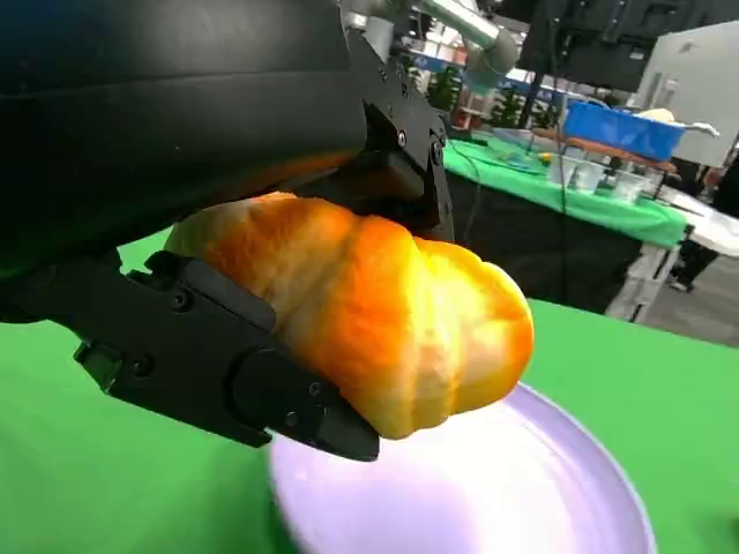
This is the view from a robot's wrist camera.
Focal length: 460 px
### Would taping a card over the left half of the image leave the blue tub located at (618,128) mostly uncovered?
Yes

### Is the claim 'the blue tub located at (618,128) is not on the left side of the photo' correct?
Yes

